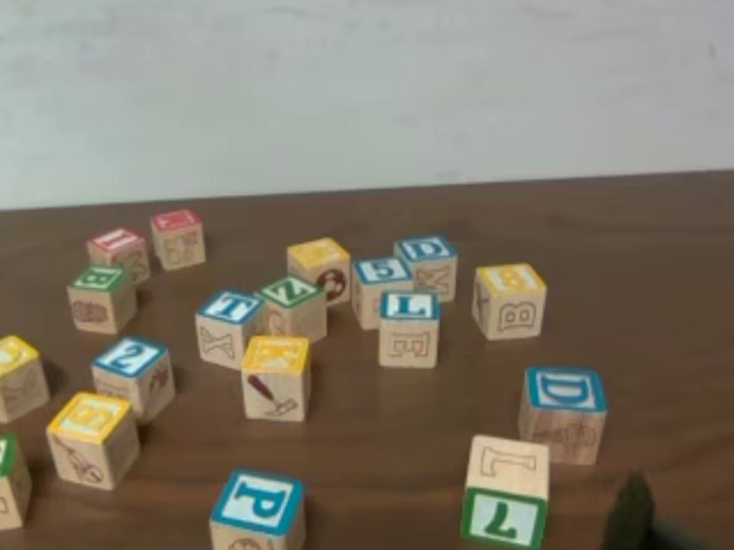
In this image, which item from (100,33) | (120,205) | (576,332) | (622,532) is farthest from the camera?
(120,205)

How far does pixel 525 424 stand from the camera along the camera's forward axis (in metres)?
0.348

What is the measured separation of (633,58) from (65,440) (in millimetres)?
492

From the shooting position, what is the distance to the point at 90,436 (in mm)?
307

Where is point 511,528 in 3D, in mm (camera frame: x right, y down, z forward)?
(55, 99, 301)

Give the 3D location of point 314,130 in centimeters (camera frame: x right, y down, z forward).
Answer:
(-4.4, -11.3, 59.9)

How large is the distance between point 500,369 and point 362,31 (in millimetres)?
287

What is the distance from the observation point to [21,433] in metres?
0.350

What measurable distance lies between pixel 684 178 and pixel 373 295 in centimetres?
32.6

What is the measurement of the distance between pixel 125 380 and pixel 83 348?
8.7 centimetres

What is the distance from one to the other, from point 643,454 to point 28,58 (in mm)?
491

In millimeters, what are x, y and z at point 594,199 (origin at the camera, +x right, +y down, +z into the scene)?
(165, -55, 605)

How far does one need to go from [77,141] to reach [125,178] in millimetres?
48

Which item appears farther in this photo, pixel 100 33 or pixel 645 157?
pixel 645 157

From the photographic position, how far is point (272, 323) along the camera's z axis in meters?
0.406

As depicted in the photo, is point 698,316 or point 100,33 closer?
point 698,316

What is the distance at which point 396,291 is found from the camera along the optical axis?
429 mm

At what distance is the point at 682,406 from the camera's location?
389 millimetres

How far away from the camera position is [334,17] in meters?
0.561

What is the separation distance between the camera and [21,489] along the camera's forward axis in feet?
0.990

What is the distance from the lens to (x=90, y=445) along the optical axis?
30.8cm

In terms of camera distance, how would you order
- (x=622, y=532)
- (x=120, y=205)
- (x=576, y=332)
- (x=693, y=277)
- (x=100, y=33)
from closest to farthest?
(x=622, y=532) < (x=576, y=332) < (x=693, y=277) < (x=100, y=33) < (x=120, y=205)

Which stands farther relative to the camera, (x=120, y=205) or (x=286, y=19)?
(x=120, y=205)
